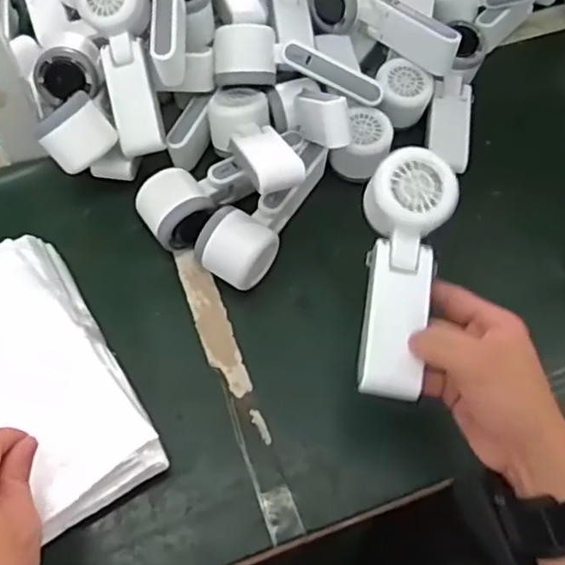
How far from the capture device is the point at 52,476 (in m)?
0.439

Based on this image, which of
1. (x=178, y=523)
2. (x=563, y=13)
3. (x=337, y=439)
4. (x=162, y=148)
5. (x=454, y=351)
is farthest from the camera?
(x=563, y=13)

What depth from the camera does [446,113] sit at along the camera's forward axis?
630mm

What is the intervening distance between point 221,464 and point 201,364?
0.270 ft

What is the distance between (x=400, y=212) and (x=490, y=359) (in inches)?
4.39

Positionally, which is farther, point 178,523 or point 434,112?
point 434,112

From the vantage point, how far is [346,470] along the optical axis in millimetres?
504

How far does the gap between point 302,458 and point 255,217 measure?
203mm

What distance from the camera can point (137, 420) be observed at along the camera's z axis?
467mm

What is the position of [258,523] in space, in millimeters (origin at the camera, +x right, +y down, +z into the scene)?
(-18, 172, 471)

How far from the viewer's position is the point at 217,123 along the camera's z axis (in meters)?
0.590

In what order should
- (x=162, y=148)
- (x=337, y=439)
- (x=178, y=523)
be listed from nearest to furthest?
(x=178, y=523) → (x=337, y=439) → (x=162, y=148)

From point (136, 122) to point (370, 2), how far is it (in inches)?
10.28

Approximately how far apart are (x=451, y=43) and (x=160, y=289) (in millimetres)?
350

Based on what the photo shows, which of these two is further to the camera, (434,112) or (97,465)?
(434,112)

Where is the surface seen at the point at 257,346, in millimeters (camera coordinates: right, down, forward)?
(-21, 53, 536)

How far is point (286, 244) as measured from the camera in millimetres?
590

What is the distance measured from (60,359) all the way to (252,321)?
6.19 inches

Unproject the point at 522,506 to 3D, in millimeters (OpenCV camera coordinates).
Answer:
(149, 138, 410)

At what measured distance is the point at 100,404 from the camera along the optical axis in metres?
0.469

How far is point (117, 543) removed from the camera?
1.504 feet

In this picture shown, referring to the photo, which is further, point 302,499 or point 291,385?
point 291,385

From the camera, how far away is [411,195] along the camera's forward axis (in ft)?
1.421
